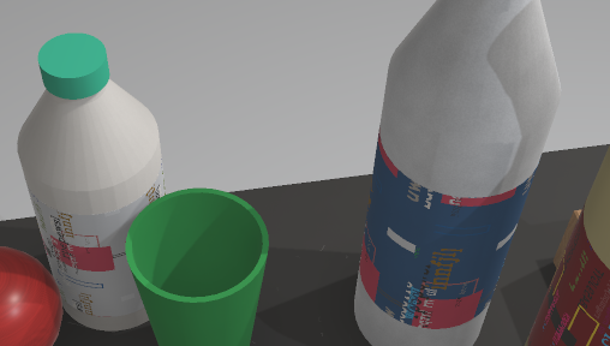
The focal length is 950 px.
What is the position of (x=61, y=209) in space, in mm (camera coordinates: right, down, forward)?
(-117, 18, 461)

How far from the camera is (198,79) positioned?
5.284ft

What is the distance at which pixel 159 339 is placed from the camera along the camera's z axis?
19.50 inches

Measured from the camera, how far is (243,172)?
1481mm

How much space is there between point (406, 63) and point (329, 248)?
8.10 inches

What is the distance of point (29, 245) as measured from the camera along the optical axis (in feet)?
1.897

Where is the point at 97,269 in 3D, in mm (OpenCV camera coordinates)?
(-108, 50, 496)

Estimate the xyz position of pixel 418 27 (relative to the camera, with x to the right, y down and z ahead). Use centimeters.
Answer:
(4.8, -6.2, 40.5)

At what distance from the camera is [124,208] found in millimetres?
466

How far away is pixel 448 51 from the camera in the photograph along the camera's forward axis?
0.384 meters

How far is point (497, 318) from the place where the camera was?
55.7 centimetres

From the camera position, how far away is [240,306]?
1.512 ft

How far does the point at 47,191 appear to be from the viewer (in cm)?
45.4
